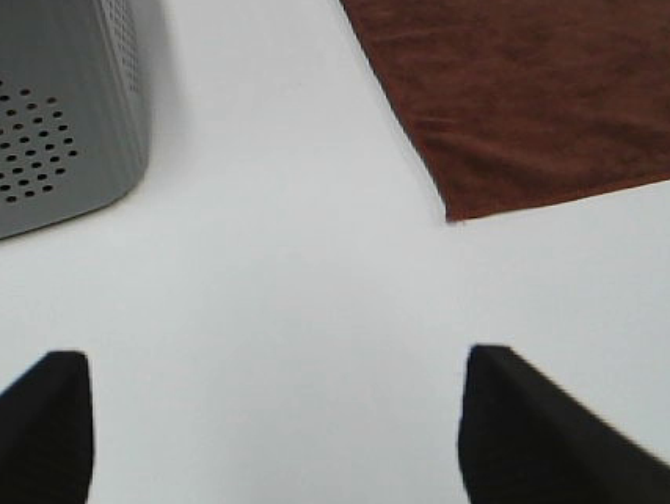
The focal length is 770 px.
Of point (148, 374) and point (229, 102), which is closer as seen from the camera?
point (148, 374)

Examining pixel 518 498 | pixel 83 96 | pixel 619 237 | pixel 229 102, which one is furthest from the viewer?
pixel 229 102

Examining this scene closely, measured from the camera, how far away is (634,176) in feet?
1.556

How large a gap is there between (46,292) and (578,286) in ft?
0.962

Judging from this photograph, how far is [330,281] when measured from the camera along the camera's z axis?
43.4 cm

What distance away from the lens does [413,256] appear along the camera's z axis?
17.44 inches

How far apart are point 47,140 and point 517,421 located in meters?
0.355

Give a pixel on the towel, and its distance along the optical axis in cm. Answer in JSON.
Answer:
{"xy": [559, 32], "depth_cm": 55.6}

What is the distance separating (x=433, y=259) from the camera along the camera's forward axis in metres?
0.442

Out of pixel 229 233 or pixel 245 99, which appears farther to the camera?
pixel 245 99

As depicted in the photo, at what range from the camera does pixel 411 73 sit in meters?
0.534

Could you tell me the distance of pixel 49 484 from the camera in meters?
0.099

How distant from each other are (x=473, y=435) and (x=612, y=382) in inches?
11.96

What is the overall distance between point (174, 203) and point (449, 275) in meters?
0.170

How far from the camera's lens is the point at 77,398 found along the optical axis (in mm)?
110

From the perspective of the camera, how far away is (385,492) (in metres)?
0.366

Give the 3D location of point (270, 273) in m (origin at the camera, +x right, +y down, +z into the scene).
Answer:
(-0.036, 0.012, 0.438)

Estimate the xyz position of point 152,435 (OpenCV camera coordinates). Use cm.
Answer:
(-8.9, 9.0, 38.2)
